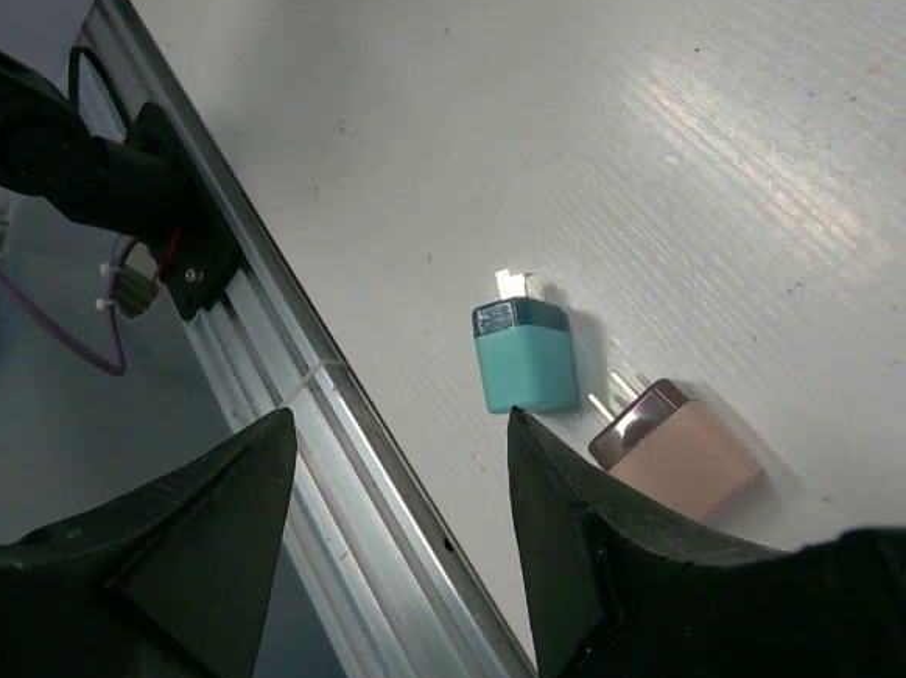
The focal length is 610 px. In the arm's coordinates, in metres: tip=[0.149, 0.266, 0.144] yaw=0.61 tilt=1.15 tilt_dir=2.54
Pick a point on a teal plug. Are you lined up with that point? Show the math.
Teal plug: pixel (520, 332)
Where the gripper would land, going straight down: (612, 431)
Error right in the picture ≈ -0.020 m
Error up in the picture ≈ 0.038 m
Picture right, in the arm's axes = (cos(yaw), sin(yaw)) = (cos(0.61), sin(0.61)) = (0.820, 0.573)
Picture up, in the arm's axes = (-sin(yaw), cos(yaw)) = (-0.573, 0.820)
Move = error right × picture right + error up × picture up = -0.020 × (0.820, 0.573) + 0.038 × (-0.573, 0.820) = (-0.038, 0.020) m
Goal = tip + move = (0.149, 0.266) + (-0.038, 0.020) = (0.111, 0.286) m
Length of the move = √((-0.038)² + 0.020²) = 0.043 m
Lined up (within 0.02 m)? 0.043 ≥ 0.02, so no
